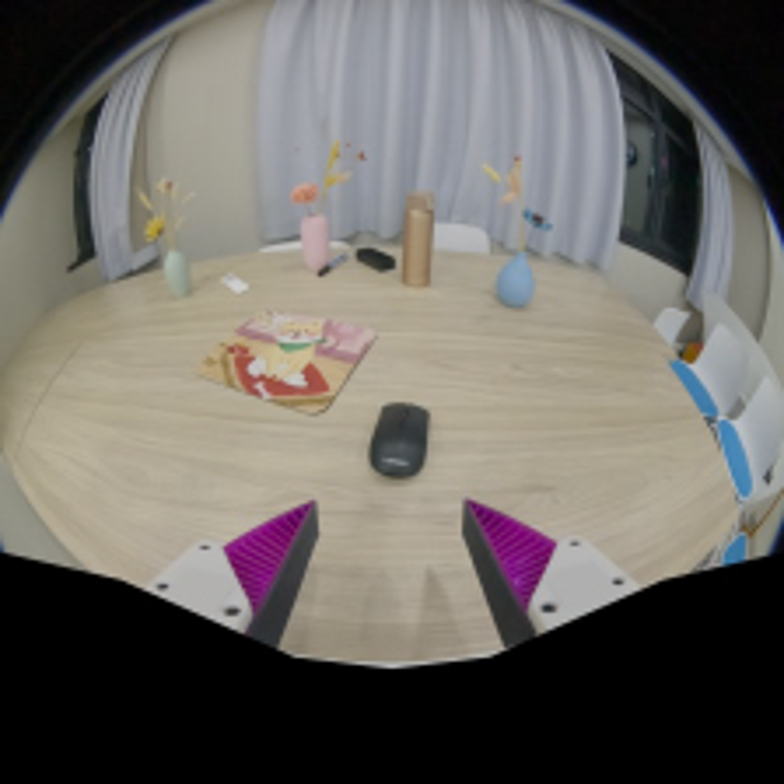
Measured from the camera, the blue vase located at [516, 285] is 57 centimetres away.
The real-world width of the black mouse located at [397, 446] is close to 5 centimetres.
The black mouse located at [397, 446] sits 31 centimetres from the camera.
